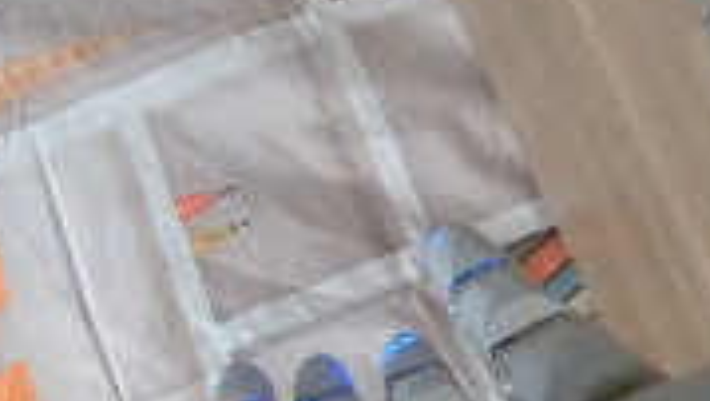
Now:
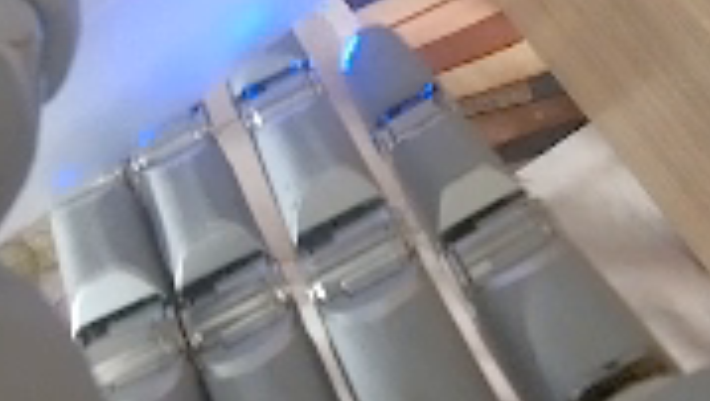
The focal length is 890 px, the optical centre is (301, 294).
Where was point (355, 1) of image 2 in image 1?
out of view
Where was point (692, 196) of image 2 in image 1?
[488, 27]
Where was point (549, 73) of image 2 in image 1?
out of view
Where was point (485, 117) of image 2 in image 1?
out of view
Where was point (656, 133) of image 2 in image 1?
out of view
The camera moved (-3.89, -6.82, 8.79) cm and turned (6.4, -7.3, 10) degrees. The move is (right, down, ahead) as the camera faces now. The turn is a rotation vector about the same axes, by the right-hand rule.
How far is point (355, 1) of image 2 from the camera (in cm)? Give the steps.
Same point in image 1: out of view, so can't triangulate
Depth ≈ 60.9 cm
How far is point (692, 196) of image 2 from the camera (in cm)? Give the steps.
Same point in image 1: (488, 27)
Lens distortion: small, but non-square pixels can throw off triangulation
Depth ≈ 45.7 cm
